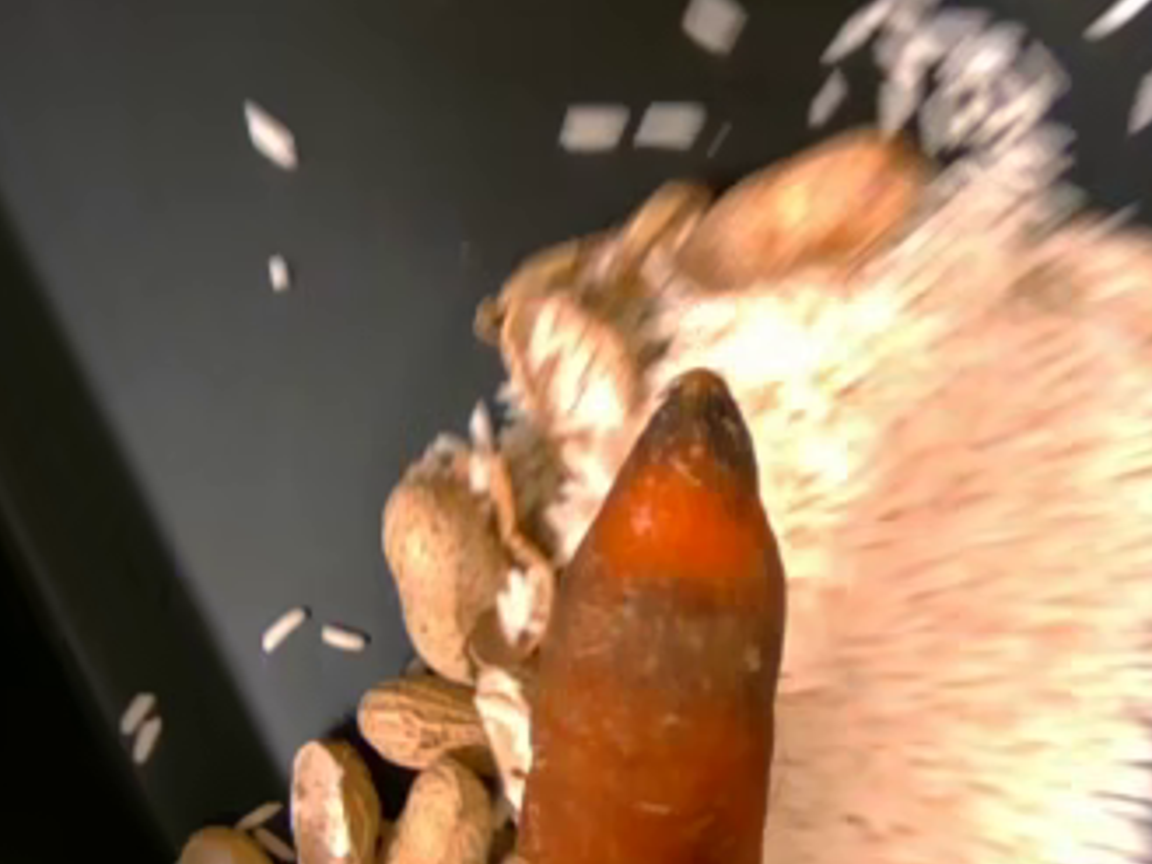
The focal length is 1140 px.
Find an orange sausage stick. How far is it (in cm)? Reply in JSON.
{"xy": [660, 662], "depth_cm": 8.4}
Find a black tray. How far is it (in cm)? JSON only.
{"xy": [190, 411], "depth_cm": 14.0}
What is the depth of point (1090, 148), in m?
0.125
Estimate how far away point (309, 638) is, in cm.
14.2
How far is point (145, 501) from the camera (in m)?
0.142
